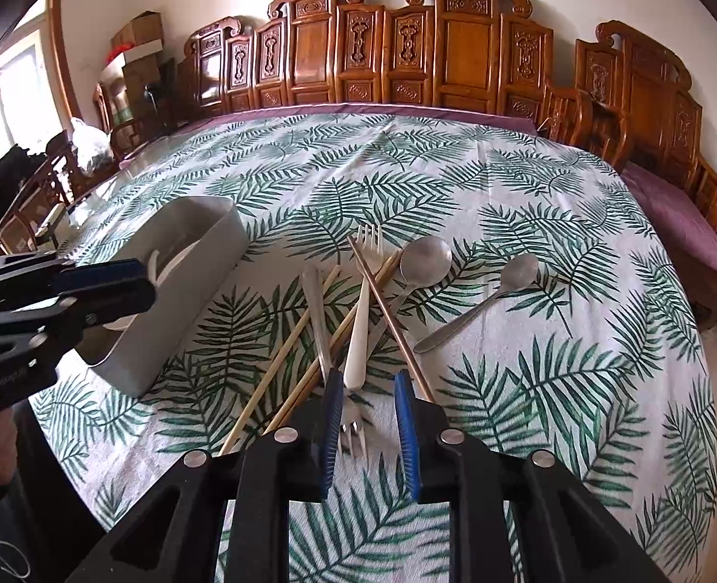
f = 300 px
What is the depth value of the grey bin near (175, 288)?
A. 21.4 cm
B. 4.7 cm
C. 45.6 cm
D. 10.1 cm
A
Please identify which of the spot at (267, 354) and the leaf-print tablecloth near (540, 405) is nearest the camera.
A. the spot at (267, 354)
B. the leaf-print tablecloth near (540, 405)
B
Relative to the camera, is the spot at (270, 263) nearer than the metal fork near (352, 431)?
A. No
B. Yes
A
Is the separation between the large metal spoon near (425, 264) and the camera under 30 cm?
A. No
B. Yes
B
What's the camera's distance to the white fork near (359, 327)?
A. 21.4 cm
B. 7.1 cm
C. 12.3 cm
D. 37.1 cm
A
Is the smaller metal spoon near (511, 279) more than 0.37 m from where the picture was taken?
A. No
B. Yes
A
